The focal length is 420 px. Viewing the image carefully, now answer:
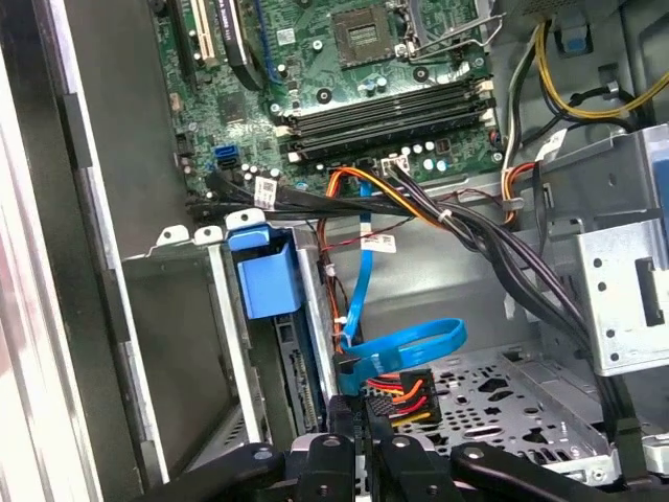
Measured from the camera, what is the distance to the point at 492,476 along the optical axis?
9.9cm

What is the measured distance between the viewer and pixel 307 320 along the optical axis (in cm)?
19.7

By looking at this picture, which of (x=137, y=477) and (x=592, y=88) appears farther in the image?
(x=592, y=88)

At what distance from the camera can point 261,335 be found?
0.625ft

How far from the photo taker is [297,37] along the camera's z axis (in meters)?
0.320

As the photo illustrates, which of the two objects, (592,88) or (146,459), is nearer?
(146,459)

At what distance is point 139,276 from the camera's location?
236 mm

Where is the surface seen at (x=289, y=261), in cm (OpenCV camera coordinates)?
(-1.9, 0.3, 18.8)

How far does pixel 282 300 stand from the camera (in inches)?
7.27

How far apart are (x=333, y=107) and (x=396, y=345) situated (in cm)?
19.8

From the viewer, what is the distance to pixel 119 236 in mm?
187

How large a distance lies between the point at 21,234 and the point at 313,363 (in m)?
0.316

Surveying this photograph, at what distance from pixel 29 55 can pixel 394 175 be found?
8.08 inches

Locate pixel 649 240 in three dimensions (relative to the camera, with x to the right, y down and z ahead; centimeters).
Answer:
(13.1, -0.6, 16.9)

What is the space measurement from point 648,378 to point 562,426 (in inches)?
1.84

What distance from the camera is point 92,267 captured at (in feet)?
0.564

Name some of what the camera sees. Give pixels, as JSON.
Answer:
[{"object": "orange-and-red power cables", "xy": [397, 390]}]

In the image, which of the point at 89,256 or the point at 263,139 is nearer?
the point at 89,256
